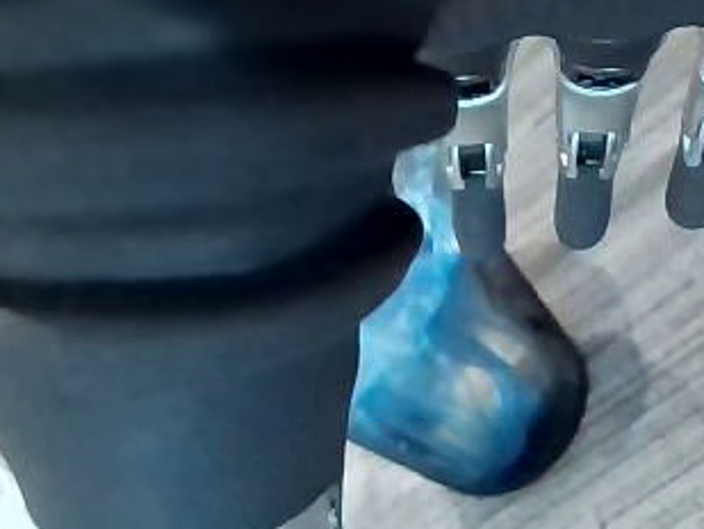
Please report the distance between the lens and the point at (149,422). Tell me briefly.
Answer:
About 5.2 centimeters from the camera.
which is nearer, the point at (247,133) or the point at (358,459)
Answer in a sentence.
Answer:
I'd say the point at (247,133).
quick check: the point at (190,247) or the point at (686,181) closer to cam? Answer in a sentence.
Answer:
It looks like the point at (190,247) is nearer.
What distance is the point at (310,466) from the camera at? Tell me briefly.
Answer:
Around 6.0 centimeters.
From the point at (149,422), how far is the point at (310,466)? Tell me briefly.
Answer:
Roughly 1.5 centimeters in a straight line.
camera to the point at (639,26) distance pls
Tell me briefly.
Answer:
Somewhere near 6.9 centimeters.
